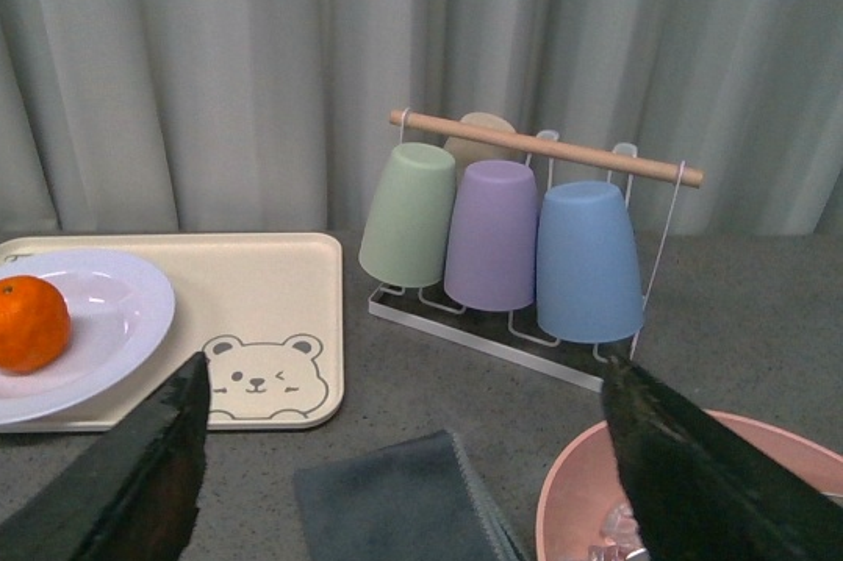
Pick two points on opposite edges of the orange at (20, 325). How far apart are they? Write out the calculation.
Physical size ≈ 7.9 cm
Endpoints: (5, 278), (35, 368)
Size in the image = sqrt((35 - 5)^2 + (368 - 278)^2) = 95 px
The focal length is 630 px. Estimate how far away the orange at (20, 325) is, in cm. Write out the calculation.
Depth = focal length * physical size / size in the image = 630 * 7.9 / 95 = 52.4 cm
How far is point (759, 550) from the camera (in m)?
0.069
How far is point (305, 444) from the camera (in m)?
0.458
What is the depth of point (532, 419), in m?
0.479
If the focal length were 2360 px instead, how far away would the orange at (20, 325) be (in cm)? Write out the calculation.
Depth = focal length * physical size / size in the image = 2360 * 7.9 / 95 = 196.3 cm
